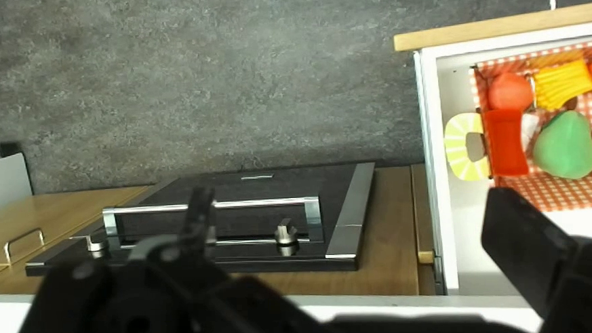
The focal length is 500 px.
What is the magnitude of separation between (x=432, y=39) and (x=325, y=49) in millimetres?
929

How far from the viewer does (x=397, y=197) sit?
1085mm

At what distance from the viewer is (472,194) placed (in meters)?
0.658

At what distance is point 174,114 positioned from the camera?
5.299 ft

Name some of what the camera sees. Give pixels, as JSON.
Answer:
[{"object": "oven handle", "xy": [213, 205]}]

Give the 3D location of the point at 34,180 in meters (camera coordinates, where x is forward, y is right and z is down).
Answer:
(1.788, -0.983, 0.052)

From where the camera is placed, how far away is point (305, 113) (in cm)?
152.7

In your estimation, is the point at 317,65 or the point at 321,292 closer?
the point at 321,292

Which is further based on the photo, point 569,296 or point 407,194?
point 407,194

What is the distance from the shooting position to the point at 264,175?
4.448ft

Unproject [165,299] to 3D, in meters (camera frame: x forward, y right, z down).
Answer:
(0.108, -0.029, 0.029)

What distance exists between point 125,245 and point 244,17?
79.7 cm

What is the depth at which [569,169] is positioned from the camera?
0.629 metres

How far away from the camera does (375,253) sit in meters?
0.790

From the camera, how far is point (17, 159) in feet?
5.631

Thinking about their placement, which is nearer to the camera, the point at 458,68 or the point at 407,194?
the point at 458,68

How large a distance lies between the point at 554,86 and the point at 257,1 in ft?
3.360

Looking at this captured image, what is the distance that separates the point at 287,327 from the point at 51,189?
75.80 inches
